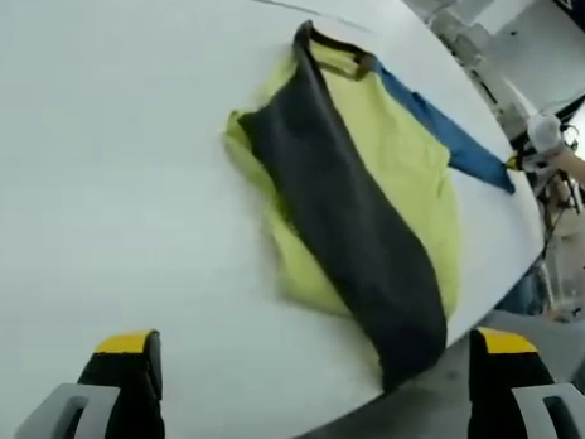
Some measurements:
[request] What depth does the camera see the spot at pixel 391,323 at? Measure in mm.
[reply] Approximately 183 millimetres.
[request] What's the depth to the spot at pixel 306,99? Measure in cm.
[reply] Depth: 23.1 centimetres.
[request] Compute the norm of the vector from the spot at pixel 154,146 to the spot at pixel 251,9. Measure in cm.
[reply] It's about 30.6 centimetres.
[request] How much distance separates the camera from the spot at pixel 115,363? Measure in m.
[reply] Roughly 0.069 metres from the viewpoint.
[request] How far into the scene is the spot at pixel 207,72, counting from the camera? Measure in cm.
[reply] Close to 24.3 centimetres.
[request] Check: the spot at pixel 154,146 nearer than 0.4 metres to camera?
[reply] yes
